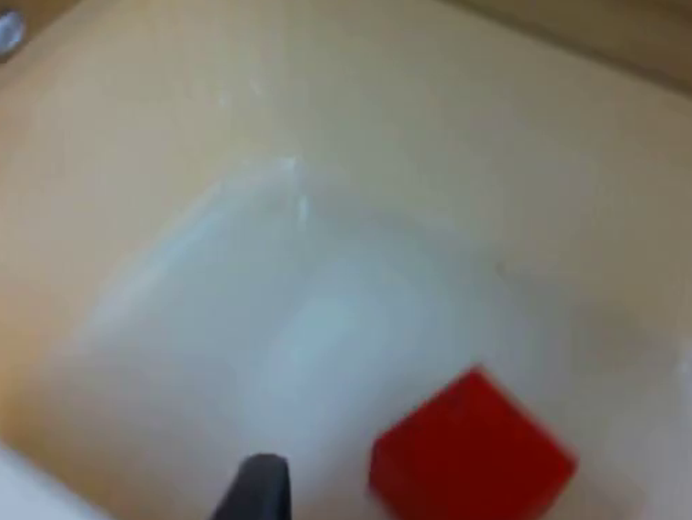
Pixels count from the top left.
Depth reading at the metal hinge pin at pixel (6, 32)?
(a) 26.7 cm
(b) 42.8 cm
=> a
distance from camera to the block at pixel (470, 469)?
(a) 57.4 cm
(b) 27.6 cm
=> b
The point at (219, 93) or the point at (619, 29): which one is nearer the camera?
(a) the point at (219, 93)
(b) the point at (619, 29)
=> b
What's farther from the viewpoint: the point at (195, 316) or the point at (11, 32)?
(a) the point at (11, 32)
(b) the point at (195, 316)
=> b
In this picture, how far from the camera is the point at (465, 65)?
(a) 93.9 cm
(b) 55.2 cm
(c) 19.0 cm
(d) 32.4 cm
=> d
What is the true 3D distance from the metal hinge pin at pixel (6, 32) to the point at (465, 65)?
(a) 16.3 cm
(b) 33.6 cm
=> a
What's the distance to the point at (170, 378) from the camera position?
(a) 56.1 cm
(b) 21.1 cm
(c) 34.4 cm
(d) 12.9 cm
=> c
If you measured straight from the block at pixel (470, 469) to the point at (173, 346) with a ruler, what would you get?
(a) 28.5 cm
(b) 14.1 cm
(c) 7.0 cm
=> b
